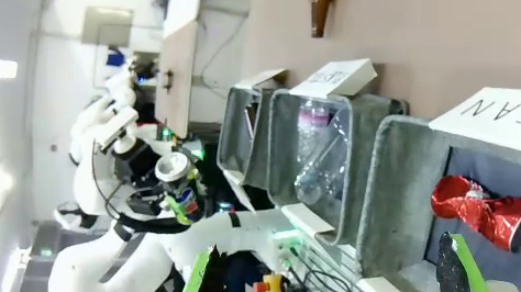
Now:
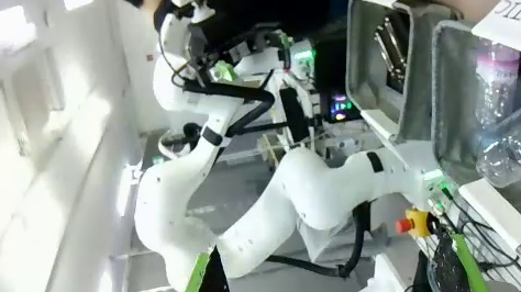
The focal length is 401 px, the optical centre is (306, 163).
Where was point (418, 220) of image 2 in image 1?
[273, 282]
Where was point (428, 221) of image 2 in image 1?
[281, 282]
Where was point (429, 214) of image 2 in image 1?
[281, 276]
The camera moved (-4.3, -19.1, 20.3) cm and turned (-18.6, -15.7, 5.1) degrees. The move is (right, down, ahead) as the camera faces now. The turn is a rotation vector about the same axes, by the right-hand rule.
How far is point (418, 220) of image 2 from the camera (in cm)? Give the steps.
Match in image 1: (273, 282)
Lens distortion: small
With the camera's turn undone = (273, 282) rotated by (18.6, 15.7, -5.1) degrees = (389, 146)
Parallax in y = 146 - 220 = -74 px
Pixels from centre = 146 - 163 = -17 px
Depth = (focal length · move down - pixels from centre · move ahead) / parallax = (401 · (-19.1) - (-17) · 20.3) / (-74) = (-7659.1 - (-345.1)) / (-74) = -7314 / (-74) = 98.8 cm
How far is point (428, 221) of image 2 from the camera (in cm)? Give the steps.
Match in image 1: (281, 282)
Lens distortion: small
With the camera's turn undone = (281, 282) rotated by (18.6, 15.7, -5.1) degrees = (397, 146)
Parallax in y = 146 - 221 = -75 px
Pixels from centre = 146 - 163 = -17 px
Depth = (focal length · move down - pixels from centre · move ahead) / parallax = (401 · (-19.1) - (-17) · 20.3) / (-75) = (-7659.1 - (-345.1)) / (-75) = -7314 / (-75) = 97.5 cm
